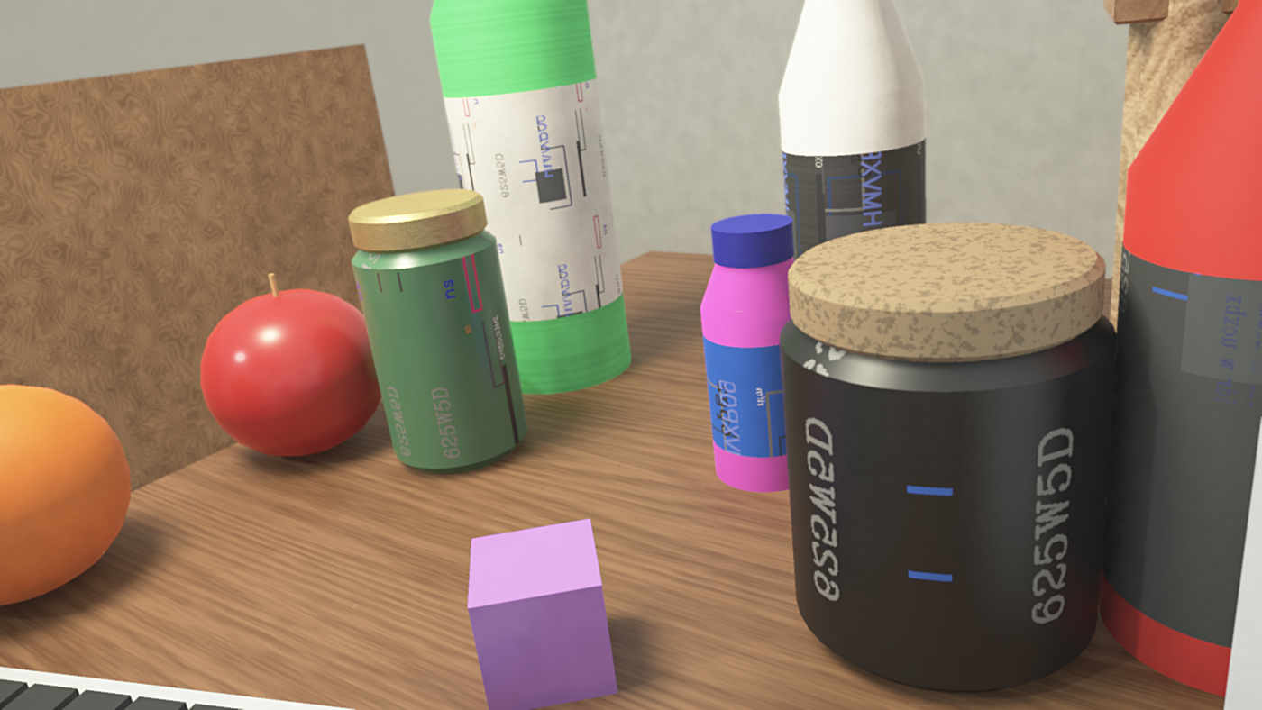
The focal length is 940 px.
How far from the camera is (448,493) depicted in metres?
0.391

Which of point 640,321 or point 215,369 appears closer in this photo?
point 215,369

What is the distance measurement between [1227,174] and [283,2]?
128.39 inches

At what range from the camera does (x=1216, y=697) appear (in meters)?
0.237

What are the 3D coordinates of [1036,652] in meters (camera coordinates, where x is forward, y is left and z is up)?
(0.239, -0.103, -0.076)

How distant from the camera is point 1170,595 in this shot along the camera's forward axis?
23.8 cm

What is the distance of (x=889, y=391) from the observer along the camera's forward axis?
0.718 feet

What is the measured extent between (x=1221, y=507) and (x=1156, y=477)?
1.6 cm

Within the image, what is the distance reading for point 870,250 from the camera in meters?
0.257

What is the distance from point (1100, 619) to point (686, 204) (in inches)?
133.37

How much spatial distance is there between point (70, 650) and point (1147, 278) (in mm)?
346

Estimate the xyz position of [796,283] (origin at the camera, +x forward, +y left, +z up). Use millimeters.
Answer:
(242, -43, 19)

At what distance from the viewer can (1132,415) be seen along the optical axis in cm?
23.7

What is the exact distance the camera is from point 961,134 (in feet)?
9.278

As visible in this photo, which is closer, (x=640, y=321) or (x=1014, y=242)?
(x=1014, y=242)

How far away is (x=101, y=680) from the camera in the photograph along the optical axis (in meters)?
0.274

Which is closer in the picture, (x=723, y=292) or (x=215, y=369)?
(x=723, y=292)

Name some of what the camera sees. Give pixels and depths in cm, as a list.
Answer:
- block (540,617): 25.3 cm
